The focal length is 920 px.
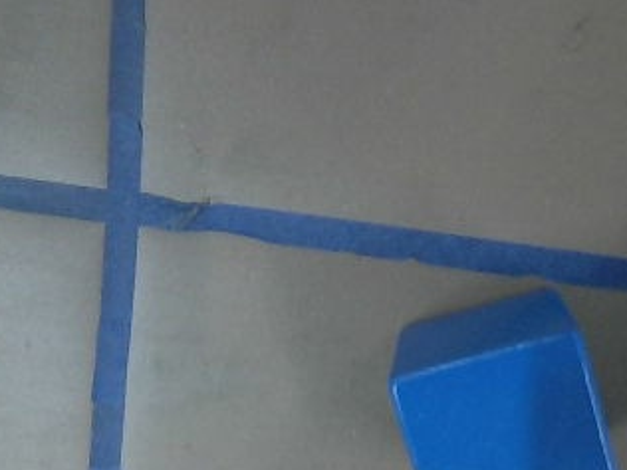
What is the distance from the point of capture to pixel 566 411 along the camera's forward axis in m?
0.218

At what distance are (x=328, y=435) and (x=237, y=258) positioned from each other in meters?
0.061

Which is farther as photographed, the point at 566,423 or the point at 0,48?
the point at 0,48

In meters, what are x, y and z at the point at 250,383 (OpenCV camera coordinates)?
(-0.019, 0.045, 0.281)

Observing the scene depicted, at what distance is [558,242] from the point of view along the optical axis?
262 millimetres

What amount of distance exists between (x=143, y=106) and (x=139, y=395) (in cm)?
8.7

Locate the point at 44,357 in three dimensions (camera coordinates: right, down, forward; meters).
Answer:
(-0.082, 0.038, 0.289)

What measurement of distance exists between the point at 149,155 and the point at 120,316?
49mm

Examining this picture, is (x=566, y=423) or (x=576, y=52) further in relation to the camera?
(x=576, y=52)

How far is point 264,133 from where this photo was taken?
269 mm

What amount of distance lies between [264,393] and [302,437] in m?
0.018

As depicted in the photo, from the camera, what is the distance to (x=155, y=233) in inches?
10.96

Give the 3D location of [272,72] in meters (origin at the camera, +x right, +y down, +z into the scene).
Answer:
(-0.011, -0.045, 0.266)

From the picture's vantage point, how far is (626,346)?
26.3 cm

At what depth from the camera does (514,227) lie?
0.263 m

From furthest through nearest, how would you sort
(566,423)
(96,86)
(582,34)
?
(96,86) → (582,34) → (566,423)

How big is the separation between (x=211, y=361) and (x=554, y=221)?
4.36 inches

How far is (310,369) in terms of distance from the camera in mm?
278

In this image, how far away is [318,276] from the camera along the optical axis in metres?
0.274

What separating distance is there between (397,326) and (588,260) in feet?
0.192

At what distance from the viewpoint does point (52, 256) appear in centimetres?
28.4

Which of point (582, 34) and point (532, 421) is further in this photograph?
point (582, 34)

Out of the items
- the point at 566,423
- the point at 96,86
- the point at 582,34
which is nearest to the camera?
the point at 566,423
